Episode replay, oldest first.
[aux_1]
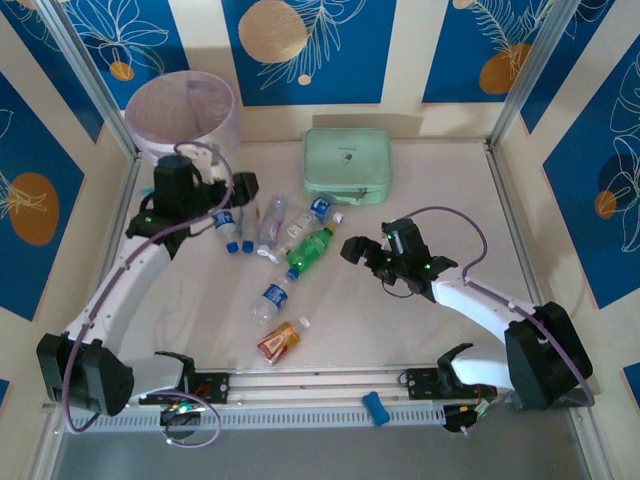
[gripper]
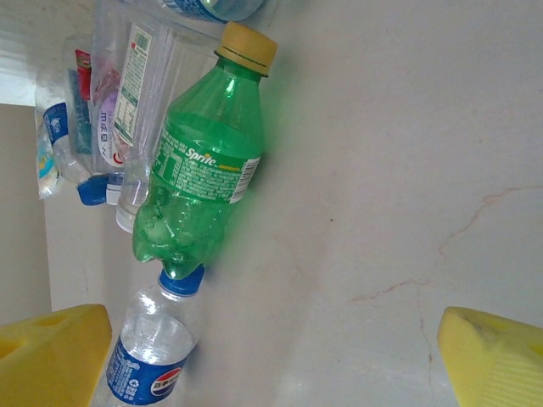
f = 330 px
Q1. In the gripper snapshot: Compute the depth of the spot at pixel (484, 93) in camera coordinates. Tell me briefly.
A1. 133 mm.

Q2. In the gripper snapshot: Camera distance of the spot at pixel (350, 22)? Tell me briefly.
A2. Estimated at 173 mm.

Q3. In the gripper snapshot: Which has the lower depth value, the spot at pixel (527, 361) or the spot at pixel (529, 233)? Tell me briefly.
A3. The spot at pixel (527, 361) is closer to the camera.

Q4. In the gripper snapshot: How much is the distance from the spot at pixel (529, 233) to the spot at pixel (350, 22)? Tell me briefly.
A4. They're about 129 mm apart.

